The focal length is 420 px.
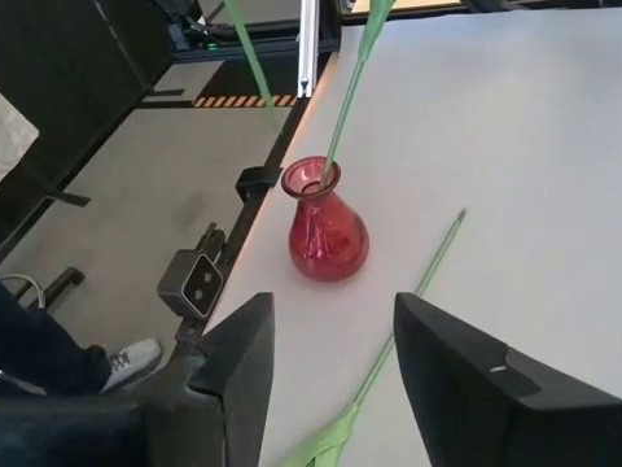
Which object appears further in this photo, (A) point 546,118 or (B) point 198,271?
(A) point 546,118

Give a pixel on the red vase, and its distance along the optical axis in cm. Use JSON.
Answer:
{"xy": [327, 234], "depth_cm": 33.3}

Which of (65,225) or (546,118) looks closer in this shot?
(546,118)

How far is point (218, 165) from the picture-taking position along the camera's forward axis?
182.9 centimetres

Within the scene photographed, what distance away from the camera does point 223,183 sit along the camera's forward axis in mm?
1745

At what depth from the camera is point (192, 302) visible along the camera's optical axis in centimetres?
34.6

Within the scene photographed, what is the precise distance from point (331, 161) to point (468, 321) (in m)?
0.158

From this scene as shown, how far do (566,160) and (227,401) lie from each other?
1.386ft

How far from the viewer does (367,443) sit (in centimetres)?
28.0

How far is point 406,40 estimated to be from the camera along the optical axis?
565mm

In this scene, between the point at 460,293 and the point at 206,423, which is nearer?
the point at 206,423

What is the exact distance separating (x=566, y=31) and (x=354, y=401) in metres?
0.488

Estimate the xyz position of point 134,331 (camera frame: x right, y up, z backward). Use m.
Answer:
(-0.593, -0.328, -1.376)

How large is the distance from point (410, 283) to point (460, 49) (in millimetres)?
338

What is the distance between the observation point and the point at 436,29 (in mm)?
563

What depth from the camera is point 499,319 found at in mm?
314

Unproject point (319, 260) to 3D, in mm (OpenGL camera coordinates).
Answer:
(6, -22, -344)

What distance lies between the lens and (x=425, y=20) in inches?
22.94
